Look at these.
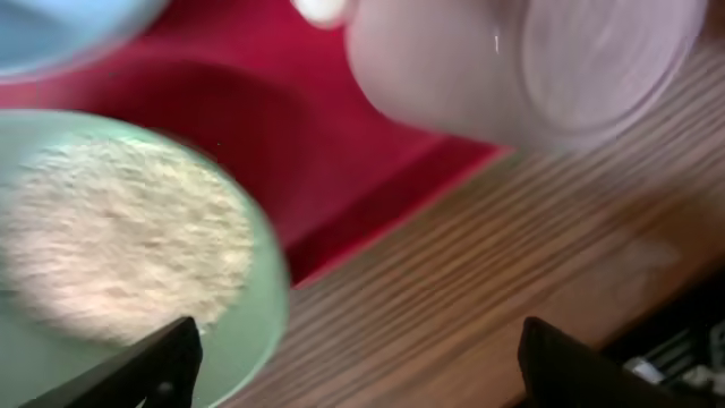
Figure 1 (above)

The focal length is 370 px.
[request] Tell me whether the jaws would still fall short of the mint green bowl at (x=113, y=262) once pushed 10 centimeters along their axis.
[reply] no
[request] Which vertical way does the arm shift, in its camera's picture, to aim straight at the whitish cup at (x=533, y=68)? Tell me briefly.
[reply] The gripper should go up.
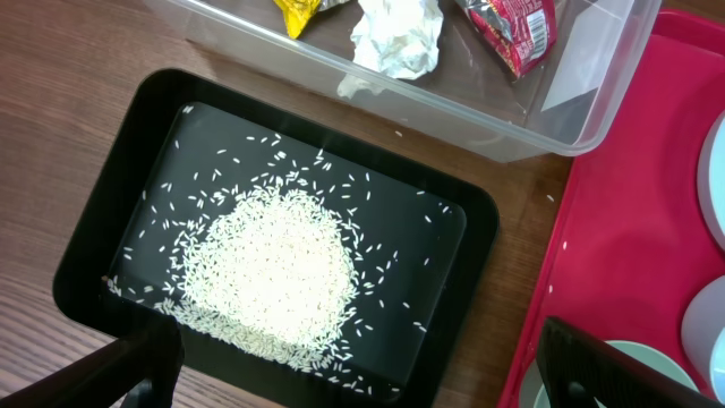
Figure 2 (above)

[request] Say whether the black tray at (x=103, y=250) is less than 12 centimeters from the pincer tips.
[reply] no
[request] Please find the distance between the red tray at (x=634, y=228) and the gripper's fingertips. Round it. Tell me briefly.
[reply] 30 centimeters in a straight line.
